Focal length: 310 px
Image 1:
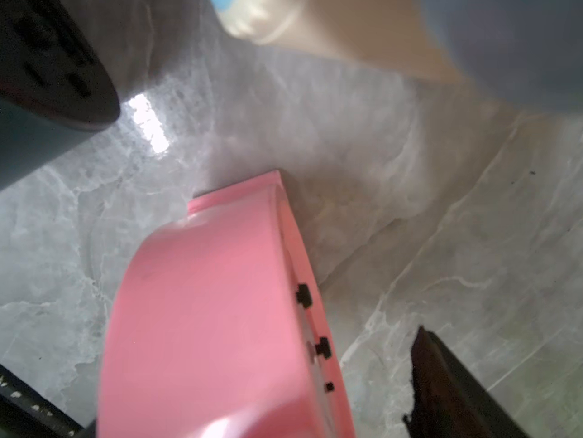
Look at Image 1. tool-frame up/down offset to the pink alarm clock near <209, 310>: up: 3 centimeters
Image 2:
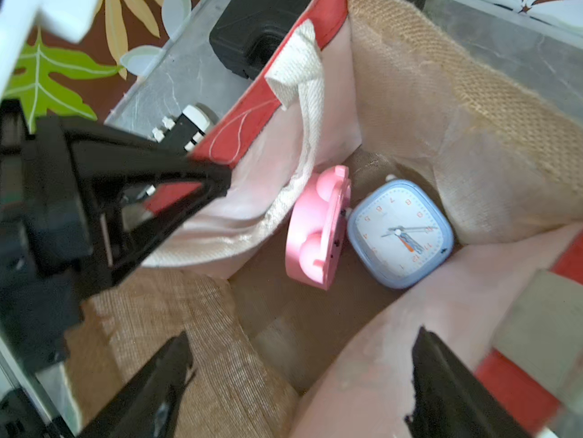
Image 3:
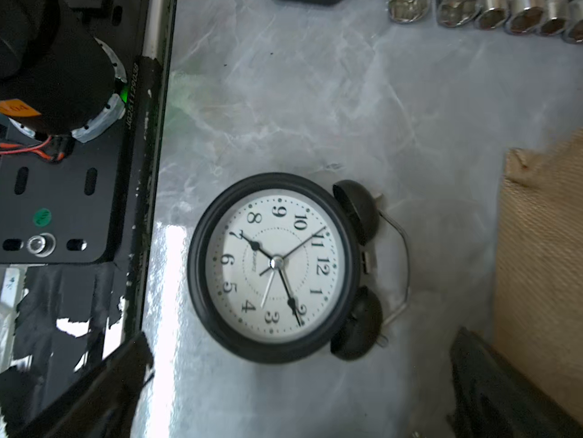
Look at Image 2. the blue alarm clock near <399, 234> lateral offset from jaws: right: 11 centimeters
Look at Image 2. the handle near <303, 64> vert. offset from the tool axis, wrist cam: up: 7 centimeters
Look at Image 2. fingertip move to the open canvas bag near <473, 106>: right: 9 centimeters, then up: 5 centimeters, then forward: 10 centimeters
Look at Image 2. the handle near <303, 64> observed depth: 16 centimeters
